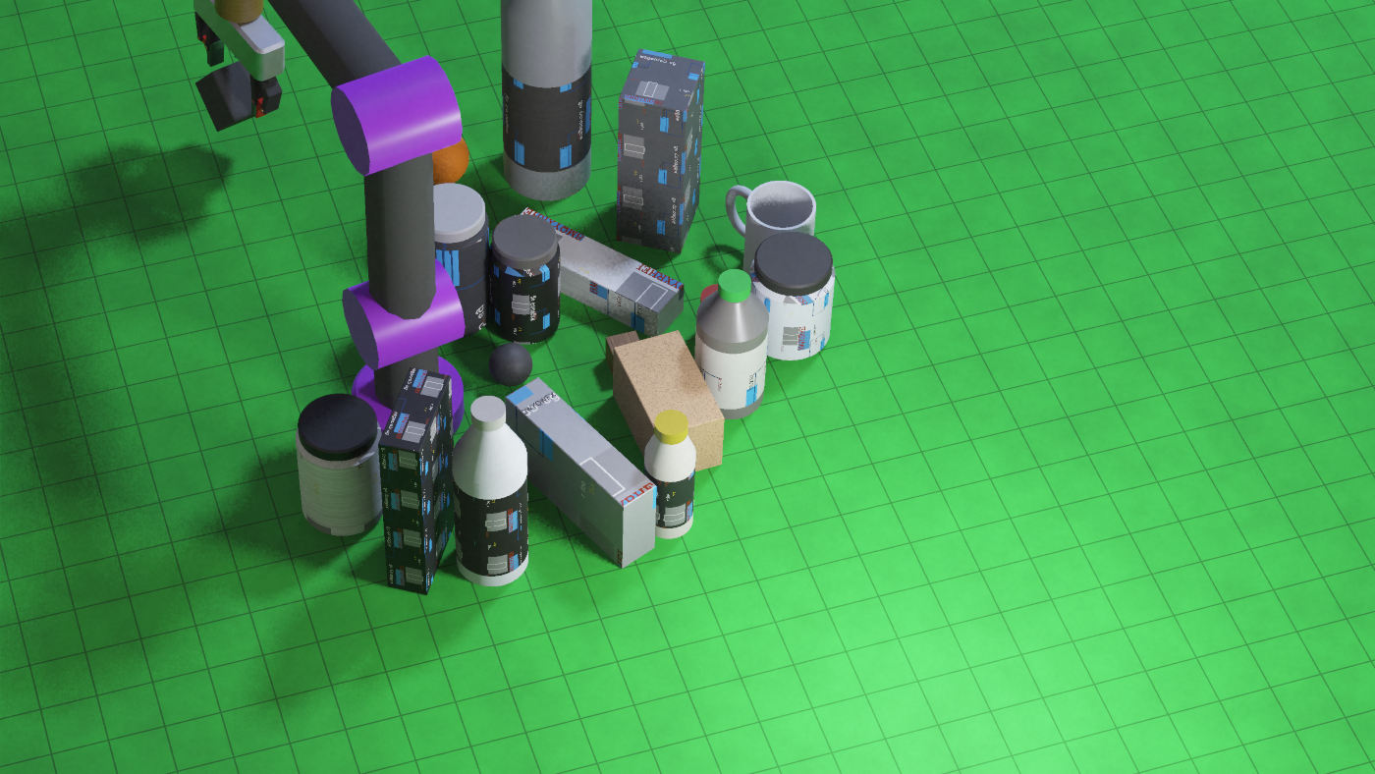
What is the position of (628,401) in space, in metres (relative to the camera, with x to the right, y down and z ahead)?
(-0.055, 0.013, 3.045)

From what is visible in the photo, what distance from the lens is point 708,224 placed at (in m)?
3.25

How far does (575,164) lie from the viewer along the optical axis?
3239 mm

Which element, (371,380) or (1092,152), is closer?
(371,380)

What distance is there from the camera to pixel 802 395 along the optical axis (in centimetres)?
310.1

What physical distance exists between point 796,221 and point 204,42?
0.61m

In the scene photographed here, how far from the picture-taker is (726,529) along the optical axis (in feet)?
9.81

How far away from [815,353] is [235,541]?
1.917 ft

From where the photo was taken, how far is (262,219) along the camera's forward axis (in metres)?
3.23

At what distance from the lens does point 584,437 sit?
9.653ft

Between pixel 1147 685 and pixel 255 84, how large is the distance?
3.391 ft

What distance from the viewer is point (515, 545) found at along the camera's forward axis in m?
2.91

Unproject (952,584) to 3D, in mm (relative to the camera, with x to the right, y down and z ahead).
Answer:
(240, 179, 2955)

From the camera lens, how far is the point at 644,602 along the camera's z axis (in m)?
2.93

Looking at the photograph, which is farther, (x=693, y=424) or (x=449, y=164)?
(x=449, y=164)

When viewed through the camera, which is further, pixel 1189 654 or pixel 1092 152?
pixel 1092 152

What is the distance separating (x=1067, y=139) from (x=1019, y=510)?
1.632 feet
